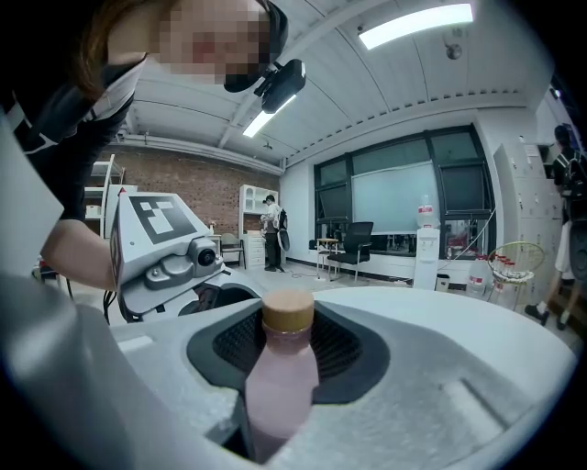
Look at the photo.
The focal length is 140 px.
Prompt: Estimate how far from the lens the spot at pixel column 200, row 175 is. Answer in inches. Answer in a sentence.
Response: Seen from the camera, the spot at pixel column 200, row 175 lies at a depth of 103.2 in.

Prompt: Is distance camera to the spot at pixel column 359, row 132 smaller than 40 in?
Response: No

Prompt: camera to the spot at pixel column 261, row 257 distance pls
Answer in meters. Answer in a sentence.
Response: Relative to the camera, the spot at pixel column 261, row 257 sits at a depth of 2.971 m.

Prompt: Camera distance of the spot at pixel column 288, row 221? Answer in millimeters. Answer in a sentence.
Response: From the lens, the spot at pixel column 288, row 221 is about 3721 mm away.

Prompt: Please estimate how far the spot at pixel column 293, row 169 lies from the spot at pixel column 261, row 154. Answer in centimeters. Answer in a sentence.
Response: The spot at pixel column 261, row 154 lies at a distance from the spot at pixel column 293, row 169 of about 93.8 cm.

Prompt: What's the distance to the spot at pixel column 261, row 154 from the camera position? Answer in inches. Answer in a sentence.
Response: From the lens, the spot at pixel column 261, row 154 is about 134.0 in away.

